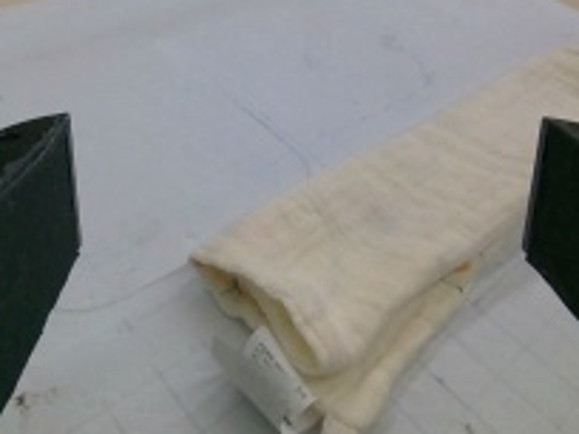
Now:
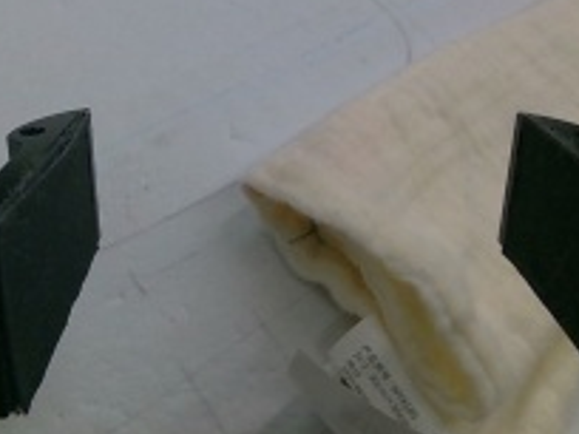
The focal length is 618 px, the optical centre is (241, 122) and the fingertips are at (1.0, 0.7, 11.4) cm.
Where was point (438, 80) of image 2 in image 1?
[314, 191]
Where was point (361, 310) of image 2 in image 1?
[259, 325]
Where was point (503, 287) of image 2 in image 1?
[350, 310]
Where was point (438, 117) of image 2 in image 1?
[314, 213]
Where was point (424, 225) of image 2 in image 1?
[303, 276]
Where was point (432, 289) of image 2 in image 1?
[292, 301]
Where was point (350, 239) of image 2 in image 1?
[246, 279]
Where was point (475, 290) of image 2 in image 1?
[329, 309]
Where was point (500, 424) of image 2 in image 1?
[348, 387]
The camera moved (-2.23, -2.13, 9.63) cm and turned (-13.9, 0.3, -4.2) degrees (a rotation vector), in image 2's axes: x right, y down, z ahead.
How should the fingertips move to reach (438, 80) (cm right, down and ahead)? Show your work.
Same point in image 1: (314, 191)
Lens distortion: small
Corrected for the turn = (314, 191) rotated by (13.9, -0.3, 4.2) degrees = (311, 46)
Parallax in x = 311 - 438 = -127 px
Pixels from centre = 311 - 241 = 70 px
Depth = (focal length · move right - pixels from centre · move ahead) / parallax = (618 · (-2.23) - 70 · 9.63) / (-127) = (-1378.14 - 674.1) / (-127) = -2052.24 / (-127) = 16.2 cm
Right of the camera = (x - centre x) · depth / focal length = (438 - 241) · 16.2 / 618 = 5.2 cm
Down from the camera = (y - centre y) · depth / focal length = (80 - 122) · 16.2 / 618 = -1.1 cm
Offset = (right, down, depth) - fingertips = (5.2, -1.1, 16.2) - (1.0, 0.7, 11.4) = (4.2, -1.8, 4.8) cm
Between the fingers? no
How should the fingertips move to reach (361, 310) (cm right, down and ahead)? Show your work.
Same point in image 1: (259, 325)
Lens distortion: small
Corrected for the turn = (259, 325) rotated by (13.9, -0.3, 4.2) degrees = (246, 169)
Parallax in y = 169 - 310 = -141 px
Pixels from centre = 169 - 122 = 47 px
Depth = (focal length · move down - pixels from centre · move ahead) / parallax = (618 · (-2.13) - 47 · 9.63) / (-141) = (-1316.34 - 452.61) / (-141) = -1768.95 / (-141) = 12.5 cm
Right of the camera = (x - centre x) · depth / focal length = (361 - 241) · 12.5 / 618 = 2.4 cm
Down from the camera = (y - centre y) · depth / focal length = (310 - 122) · 12.5 / 618 = 3.8 cm
Offset = (right, down, depth) - fingertips = (2.4, 3.8, 12.5) - (1.0, 0.7, 11.4) = (1.4, 3.1, 1.1) cm
Between the fingers? no
